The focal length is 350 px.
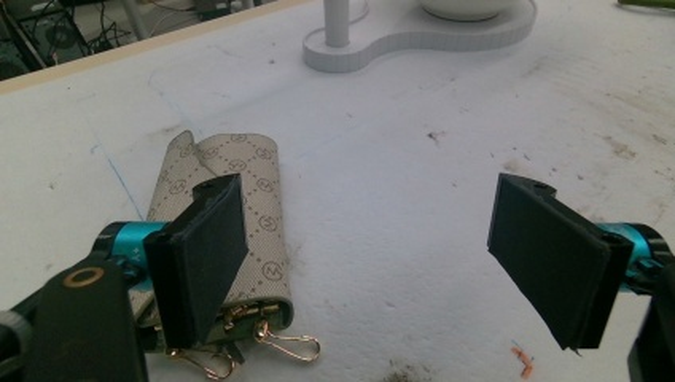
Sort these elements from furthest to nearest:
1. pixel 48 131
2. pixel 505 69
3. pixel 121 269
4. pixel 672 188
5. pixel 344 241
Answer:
pixel 505 69 > pixel 48 131 > pixel 672 188 > pixel 344 241 > pixel 121 269

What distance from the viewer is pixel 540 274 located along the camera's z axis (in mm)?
83

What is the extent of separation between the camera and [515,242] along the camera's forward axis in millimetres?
94

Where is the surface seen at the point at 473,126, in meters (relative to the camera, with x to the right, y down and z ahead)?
(0.092, -0.044, 0.234)

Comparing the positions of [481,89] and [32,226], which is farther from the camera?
[481,89]

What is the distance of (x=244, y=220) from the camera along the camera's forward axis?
0.11 metres

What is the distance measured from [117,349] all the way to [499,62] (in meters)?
0.33

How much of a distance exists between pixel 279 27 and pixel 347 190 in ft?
0.75

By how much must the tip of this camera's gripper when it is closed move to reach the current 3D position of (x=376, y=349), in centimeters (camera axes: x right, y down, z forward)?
(0.6, 5.6, 2.5)

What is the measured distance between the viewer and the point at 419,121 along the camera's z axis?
0.24 meters

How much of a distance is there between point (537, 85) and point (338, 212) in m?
0.20

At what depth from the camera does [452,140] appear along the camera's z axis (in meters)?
0.22

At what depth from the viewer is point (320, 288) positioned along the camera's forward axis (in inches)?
6.19

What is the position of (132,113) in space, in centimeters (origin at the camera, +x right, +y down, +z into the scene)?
(-15.0, -5.7, 25.1)

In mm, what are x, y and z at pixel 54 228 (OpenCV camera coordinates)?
(-152, 20, 184)

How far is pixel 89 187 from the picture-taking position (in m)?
0.20

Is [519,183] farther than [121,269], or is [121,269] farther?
[519,183]

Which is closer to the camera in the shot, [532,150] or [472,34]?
[532,150]

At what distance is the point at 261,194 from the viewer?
167 millimetres

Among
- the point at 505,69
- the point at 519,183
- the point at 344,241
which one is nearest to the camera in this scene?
the point at 519,183

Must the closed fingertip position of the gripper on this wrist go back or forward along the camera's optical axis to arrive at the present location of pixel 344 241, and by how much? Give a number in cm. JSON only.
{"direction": "forward", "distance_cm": 6.0}

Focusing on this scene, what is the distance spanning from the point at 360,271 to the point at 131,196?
13.8 centimetres

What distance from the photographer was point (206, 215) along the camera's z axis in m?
0.08

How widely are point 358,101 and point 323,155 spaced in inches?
2.52

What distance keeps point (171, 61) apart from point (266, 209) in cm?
21.8

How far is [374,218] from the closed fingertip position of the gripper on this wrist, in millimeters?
71

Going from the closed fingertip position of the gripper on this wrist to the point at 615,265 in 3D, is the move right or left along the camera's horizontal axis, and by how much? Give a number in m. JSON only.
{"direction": "right", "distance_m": 0.044}
